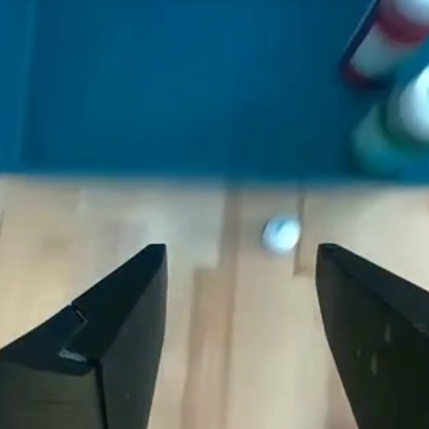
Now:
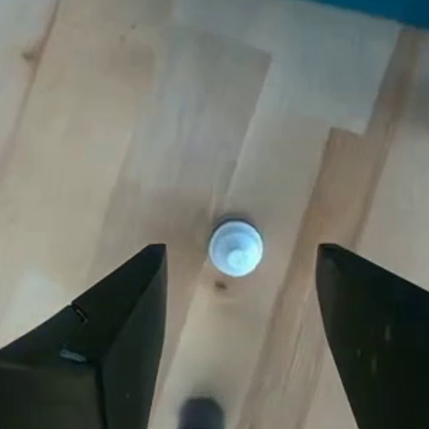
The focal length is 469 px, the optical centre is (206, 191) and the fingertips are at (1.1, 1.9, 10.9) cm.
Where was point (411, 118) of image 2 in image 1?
[245, 248]
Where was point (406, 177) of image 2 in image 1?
[252, 288]
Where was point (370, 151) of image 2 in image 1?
[224, 277]
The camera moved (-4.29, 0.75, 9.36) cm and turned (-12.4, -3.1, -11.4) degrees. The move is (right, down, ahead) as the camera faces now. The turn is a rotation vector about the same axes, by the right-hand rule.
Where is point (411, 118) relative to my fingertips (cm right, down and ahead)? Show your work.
In image 1: (245, 248)
Lens distortion: small
Without the rotation = (245, 248) rotated by (12.4, 3.1, 11.4) degrees = (268, 156)
Shift in x = 268 - 411 = -143 px
Pixels from centre = 268 - 206 = 62 px
Depth = (focal length * move right - pixels from centre * move ahead) / shift = (469 * (-4.29) - 62 * 9.36) / (-143) = (-2012.01 - 580.32) / (-143) = -2592.33 / (-143) = 18.1 cm
Right of the camera = (x - centre x) * depth / focal length = (411 - 206) * 18.1 / 469 = 7.9 cm
Down from the camera = (y - centre y) * depth / focal length = (118 - 191) * 18.1 / 469 = -2.8 cm
Offset = (right, down, depth) - fingertips = (7.9, -2.8, 18.1) - (1.1, 1.9, 10.9) = (6.8, -4.7, 7.2) cm
Between the fingers? no
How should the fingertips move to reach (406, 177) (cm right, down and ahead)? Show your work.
In image 1: (252, 288)
Lens distortion: small
Without the rotation = (252, 288) rotated by (12.4, 3.1, 11.4) degrees = (267, 196)
Shift in x = 267 - 406 = -139 px
Pixels from centre = 267 - 206 = 61 px
Depth = (focal length * move right - pixels from centre * move ahead) / shift = (469 * (-4.29) - 61 * 9.36) / (-139) = (-2012.01 - 570.96) / (-139) = -2582.97 / (-139) = 18.6 cm
Right of the camera = (x - centre x) * depth / focal length = (406 - 206) * 18.6 / 469 = 7.9 cm
Down from the camera = (y - centre y) * depth / focal length = (177 - 191) * 18.6 / 469 = -0.6 cm
Offset = (right, down, depth) - fingertips = (7.9, -0.6, 18.6) - (1.1, 1.9, 10.9) = (6.8, -2.5, 7.7) cm
Between the fingers? no
